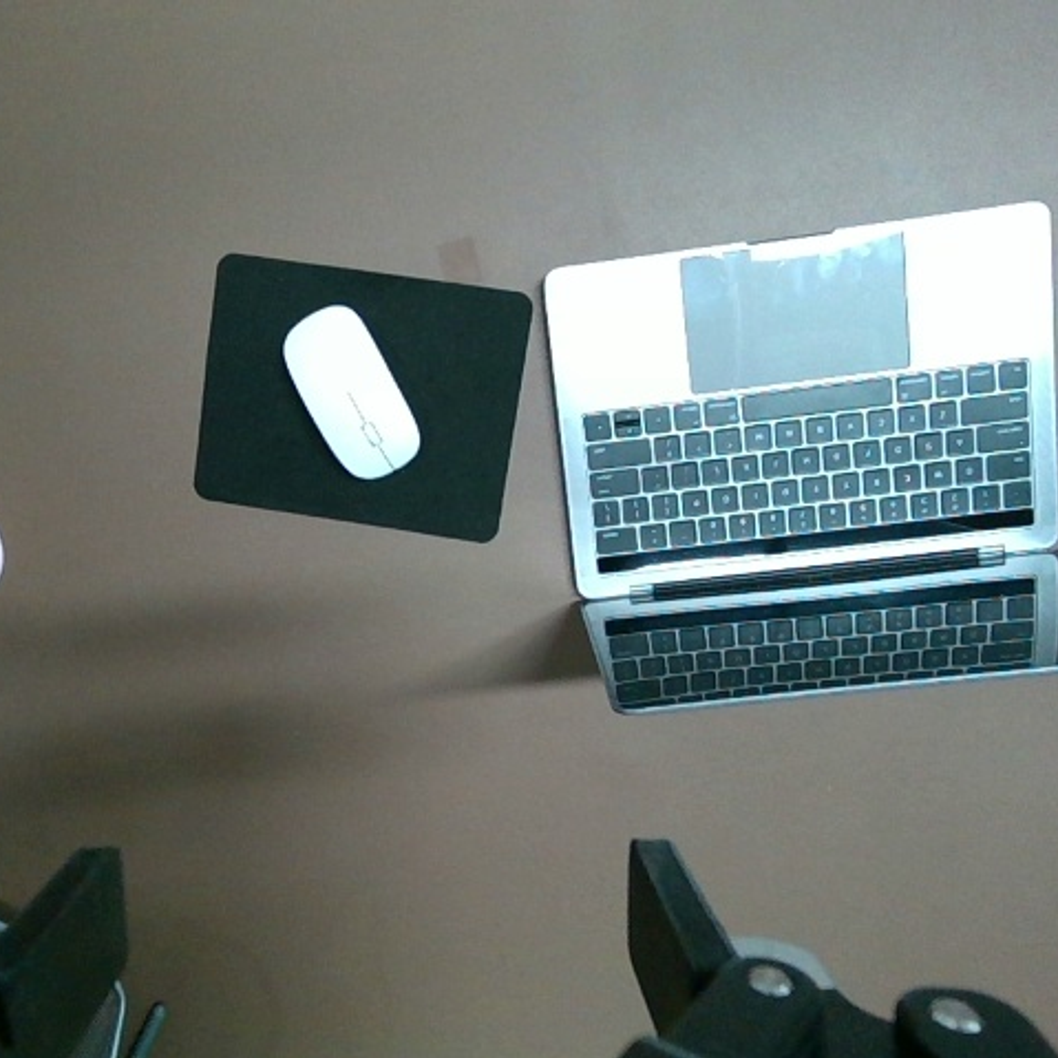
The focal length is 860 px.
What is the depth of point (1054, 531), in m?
0.531
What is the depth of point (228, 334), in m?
0.559
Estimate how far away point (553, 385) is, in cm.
54.7
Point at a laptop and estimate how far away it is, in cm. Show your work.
Pixel: (809, 420)
Edges: (566, 486), (1054, 433)
Span in pixels = √((1054 − 566)² + (486 − 433)²) = 491 px
True span ≈ 30.0 cm
Depth = focal length × true span ÷ span in pixels = 860 × 30.0 ÷ 491 = 52.5 cm
